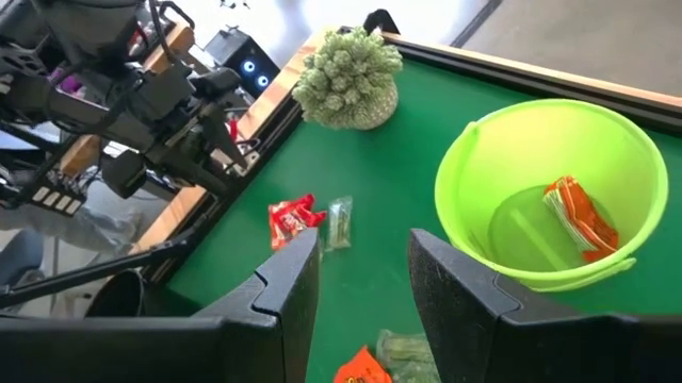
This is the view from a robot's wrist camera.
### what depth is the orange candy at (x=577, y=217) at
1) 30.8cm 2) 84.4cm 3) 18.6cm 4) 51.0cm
1

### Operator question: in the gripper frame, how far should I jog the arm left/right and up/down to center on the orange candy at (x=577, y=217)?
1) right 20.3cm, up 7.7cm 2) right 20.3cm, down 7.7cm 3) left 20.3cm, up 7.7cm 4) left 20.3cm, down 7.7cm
2

